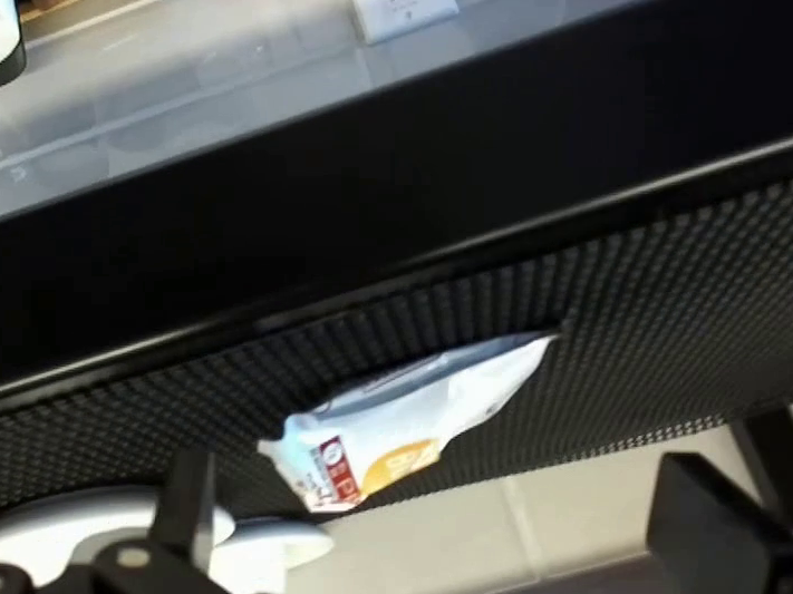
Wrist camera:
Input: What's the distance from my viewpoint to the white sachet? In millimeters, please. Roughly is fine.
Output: 234
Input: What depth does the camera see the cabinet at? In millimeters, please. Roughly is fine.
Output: 195
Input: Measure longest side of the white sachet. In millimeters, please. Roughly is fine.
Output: 81
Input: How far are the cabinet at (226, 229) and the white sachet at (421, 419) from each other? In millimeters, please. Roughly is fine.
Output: 81
